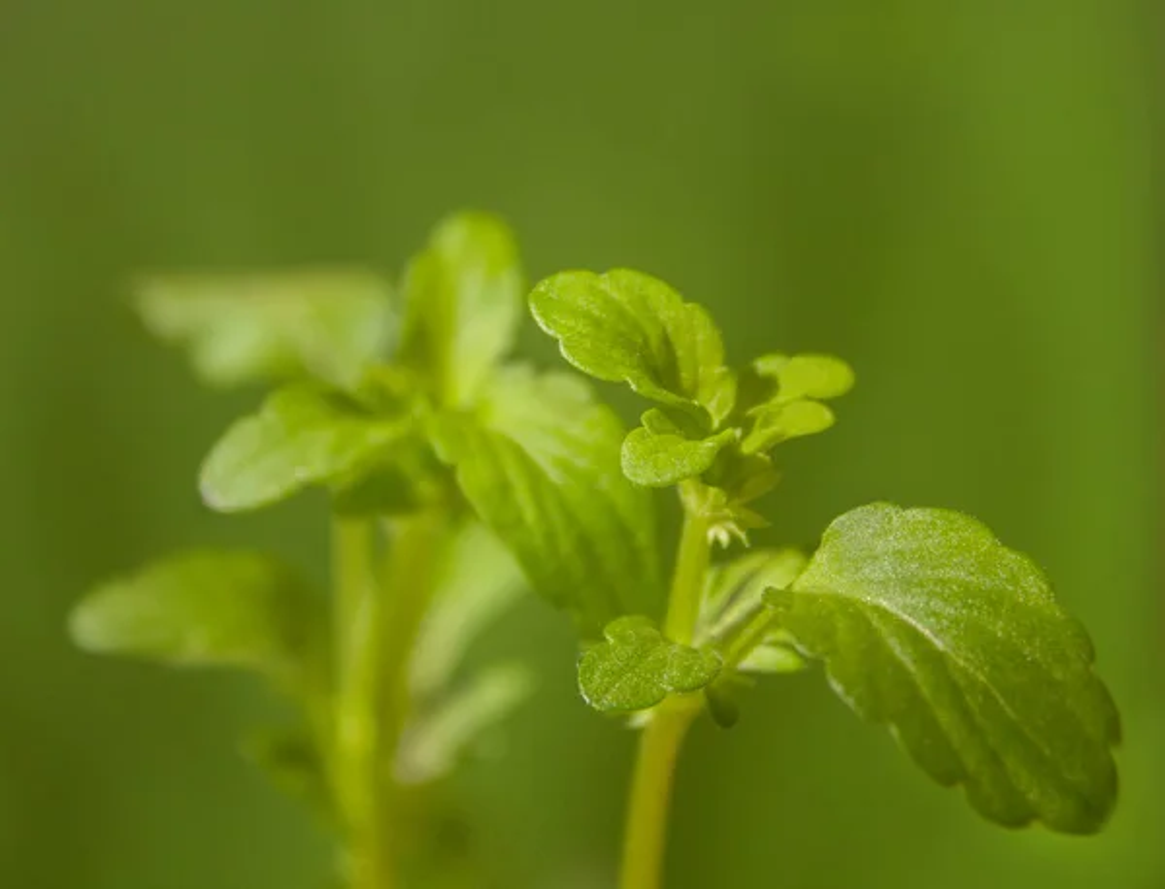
Q1. What's the camera depth reading for the green leaf at (x=960, y=662)? Measure in cm.
A1. 8.2cm

